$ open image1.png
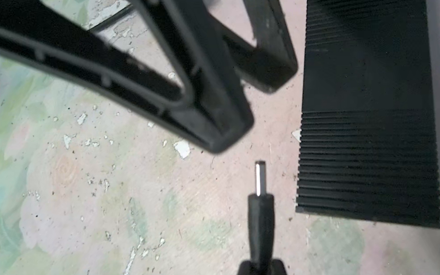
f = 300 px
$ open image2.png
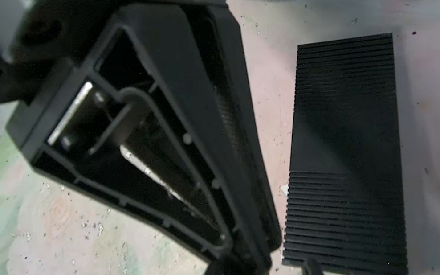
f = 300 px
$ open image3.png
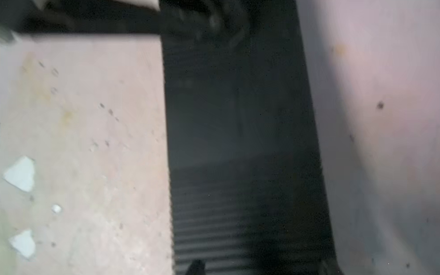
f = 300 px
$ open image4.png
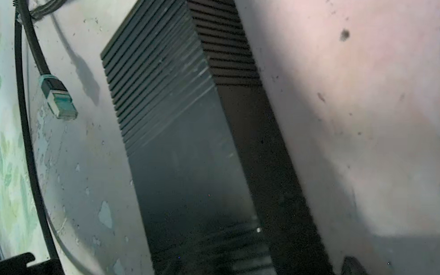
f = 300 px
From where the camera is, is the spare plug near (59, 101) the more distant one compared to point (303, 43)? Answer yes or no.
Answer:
Yes
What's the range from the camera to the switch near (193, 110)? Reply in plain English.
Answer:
The depth is 0.104 meters.
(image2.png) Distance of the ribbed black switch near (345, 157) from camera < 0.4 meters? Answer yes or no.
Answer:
Yes
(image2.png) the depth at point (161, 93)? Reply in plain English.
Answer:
Approximately 0.078 meters.
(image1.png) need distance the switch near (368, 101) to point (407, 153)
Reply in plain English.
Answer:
The distance is about 0.030 meters.
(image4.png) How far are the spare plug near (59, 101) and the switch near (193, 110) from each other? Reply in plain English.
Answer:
It comes to 0.153 meters.
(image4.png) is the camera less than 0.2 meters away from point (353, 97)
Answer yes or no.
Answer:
Yes
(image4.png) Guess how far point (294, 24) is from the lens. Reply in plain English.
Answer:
Roughly 0.101 meters from the viewpoint.
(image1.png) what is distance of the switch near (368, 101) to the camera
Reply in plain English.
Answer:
Around 0.146 meters.
